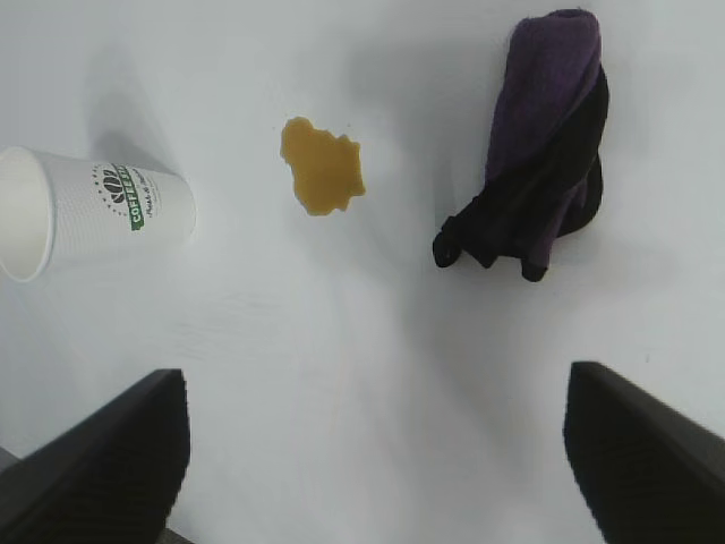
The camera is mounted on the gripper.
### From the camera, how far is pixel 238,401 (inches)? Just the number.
16.5

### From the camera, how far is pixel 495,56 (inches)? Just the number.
11.7

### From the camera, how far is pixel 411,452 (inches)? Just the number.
13.3

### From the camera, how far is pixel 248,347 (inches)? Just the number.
16.2

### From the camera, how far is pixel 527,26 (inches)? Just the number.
10.2

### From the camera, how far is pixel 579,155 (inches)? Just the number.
9.9

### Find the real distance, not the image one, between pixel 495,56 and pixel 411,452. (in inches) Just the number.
8.8

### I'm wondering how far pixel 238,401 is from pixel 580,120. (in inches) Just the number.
11.7

